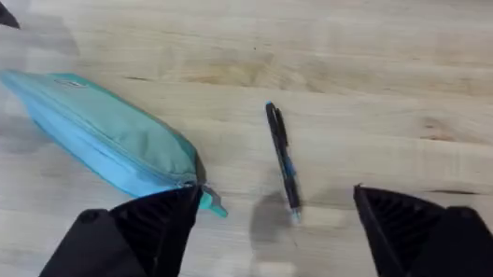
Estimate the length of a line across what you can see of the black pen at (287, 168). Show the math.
Actual size ≈ 14.2 cm
Endpoints: (271, 103), (300, 218)
Size in the image = √((300 - 271)² + (218 - 103)²) = 119 px
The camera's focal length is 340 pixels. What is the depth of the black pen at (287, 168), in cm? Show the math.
Depth = focal length · actual size / size in the image = 340 · 14.2 / 119 = 40.6 cm
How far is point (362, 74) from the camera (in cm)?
41.4
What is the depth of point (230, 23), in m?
0.436
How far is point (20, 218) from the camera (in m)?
0.421
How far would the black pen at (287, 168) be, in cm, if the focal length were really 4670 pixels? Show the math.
Depth = focal length · actual size / size in the image = 4670 · 14.2 / 119 = 557.3 cm
